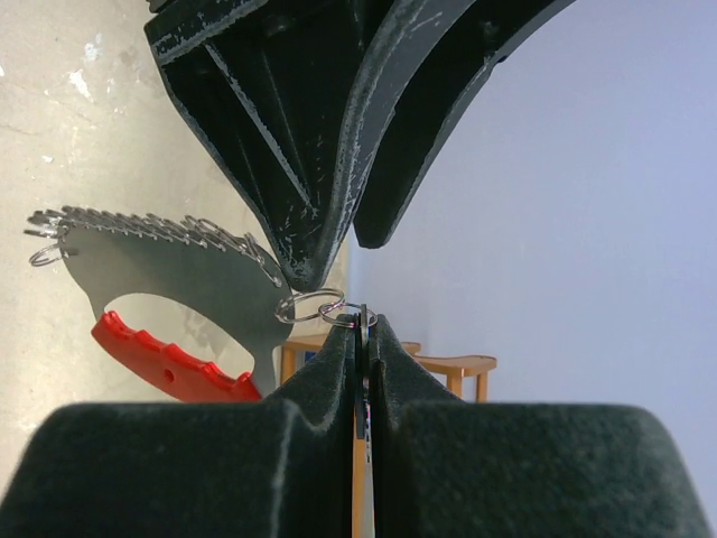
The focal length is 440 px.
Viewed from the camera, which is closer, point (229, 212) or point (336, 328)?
point (336, 328)

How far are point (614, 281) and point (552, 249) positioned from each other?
0.094 metres

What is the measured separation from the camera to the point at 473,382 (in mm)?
570

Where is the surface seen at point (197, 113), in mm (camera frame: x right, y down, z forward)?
(-47, -45, 123)

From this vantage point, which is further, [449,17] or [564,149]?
[564,149]

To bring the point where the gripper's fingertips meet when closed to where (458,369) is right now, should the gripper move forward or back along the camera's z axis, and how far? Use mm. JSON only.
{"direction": "forward", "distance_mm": 350}

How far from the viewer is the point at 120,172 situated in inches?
18.89

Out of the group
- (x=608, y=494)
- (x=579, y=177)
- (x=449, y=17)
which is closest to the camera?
(x=608, y=494)

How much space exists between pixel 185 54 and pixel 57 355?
0.436 m

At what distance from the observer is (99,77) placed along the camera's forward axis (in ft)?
1.505

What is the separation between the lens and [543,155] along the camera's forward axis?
659mm

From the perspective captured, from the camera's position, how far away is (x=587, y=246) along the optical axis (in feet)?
2.033

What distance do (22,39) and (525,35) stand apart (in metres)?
0.485

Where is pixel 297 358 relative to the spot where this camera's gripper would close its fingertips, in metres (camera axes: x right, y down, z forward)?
(-0.107, 0.115, 0.544)

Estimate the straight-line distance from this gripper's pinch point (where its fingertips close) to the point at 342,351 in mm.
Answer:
45

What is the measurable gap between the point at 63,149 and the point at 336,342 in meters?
0.459

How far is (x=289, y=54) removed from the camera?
10.9cm

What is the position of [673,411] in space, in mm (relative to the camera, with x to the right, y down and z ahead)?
(391, 174, 551)

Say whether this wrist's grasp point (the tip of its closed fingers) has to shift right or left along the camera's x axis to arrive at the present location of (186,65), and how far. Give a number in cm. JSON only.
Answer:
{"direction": "left", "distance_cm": 4.7}

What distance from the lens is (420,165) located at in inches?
5.92

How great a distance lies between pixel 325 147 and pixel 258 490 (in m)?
0.099

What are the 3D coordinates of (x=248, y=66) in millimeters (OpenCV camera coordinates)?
(-30, -53, 111)

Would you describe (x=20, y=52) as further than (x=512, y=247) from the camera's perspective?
No

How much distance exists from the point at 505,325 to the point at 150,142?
548 mm

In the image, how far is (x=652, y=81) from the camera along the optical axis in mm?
584

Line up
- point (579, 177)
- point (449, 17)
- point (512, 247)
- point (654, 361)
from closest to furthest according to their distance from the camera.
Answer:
1. point (449, 17)
2. point (654, 361)
3. point (579, 177)
4. point (512, 247)

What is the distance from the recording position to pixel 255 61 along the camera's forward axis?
11.2cm
